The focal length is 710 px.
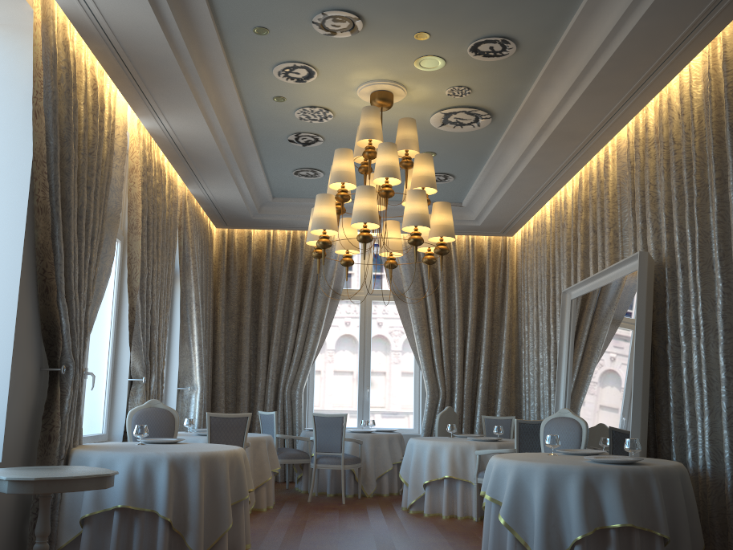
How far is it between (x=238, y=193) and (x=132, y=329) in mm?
2798

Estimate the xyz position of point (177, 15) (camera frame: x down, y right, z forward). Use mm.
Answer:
(-2026, -1475, 5593)

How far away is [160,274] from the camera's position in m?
8.27

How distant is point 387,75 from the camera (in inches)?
268

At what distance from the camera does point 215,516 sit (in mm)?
5478

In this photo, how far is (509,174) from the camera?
8986mm

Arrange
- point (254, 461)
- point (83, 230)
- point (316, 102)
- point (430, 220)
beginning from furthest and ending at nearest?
point (254, 461), point (316, 102), point (430, 220), point (83, 230)

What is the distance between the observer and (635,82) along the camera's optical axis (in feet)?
20.6

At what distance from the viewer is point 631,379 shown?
252 inches

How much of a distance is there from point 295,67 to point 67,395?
352cm

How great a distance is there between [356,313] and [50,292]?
13.3 meters

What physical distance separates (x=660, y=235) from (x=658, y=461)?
7.32 feet

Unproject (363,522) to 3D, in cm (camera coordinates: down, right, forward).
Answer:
(260, -3, 745)

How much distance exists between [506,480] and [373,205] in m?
2.54

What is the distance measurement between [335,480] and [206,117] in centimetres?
511

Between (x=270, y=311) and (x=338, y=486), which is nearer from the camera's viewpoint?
(x=338, y=486)

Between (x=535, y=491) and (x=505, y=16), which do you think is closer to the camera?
(x=535, y=491)

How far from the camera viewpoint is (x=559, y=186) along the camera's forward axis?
9241 mm

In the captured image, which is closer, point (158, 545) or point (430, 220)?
point (158, 545)

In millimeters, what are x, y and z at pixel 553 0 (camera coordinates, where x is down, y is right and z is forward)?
(-2112, 1439, 5523)

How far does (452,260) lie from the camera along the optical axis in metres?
11.9

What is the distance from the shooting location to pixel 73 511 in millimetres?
5306

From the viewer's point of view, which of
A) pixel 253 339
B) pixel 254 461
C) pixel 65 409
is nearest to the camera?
pixel 65 409
